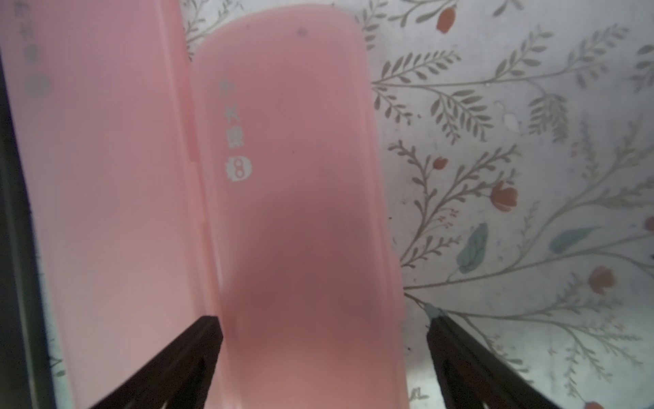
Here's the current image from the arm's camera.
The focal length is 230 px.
The end effector reaches the pink case at x=273, y=254 with its fingertips after moving 3 cm to the left, 1 cm up and 3 cm forward.
